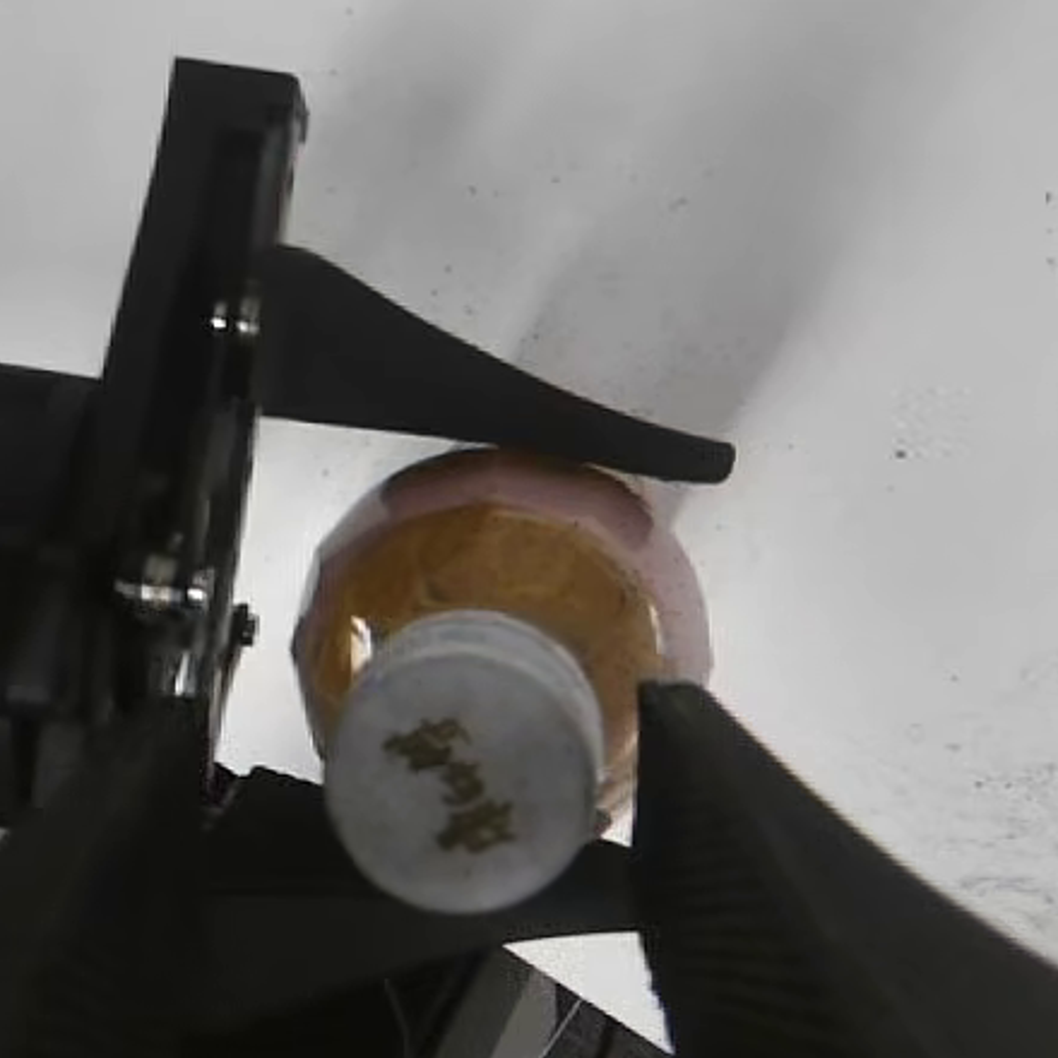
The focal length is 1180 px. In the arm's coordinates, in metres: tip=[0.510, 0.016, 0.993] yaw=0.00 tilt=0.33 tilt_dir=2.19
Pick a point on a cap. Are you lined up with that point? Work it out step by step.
Cap: at (462, 758)
Spot straight below the gripper: (429, 771)
Gap right in the picture ≈ 0.003 m
Gap up in the picture ≈ 0.001 m
Picture right, in the arm's axes = (cos(yaw), sin(yaw)) = (cos(0.00), sin(0.00)) = (1.000, 0.000)
Picture up, in the arm's axes = (-sin(yaw), cos(yaw)) = (0.000, 1.000)
Move = gap right · picture right + gap up · picture up = 0.003 · (1.000, 0.000) + 0.001 · (0.000, 1.000) = (0.003, 0.001) m
New position = tip + move = (0.510, 0.016) + (0.003, 0.001) = (0.513, 0.017) m
Length of the move = √(0.003² + 0.001²) = 0.003 m
Lined up (within 0.02 m)? 0.003 < 0.02, so yes
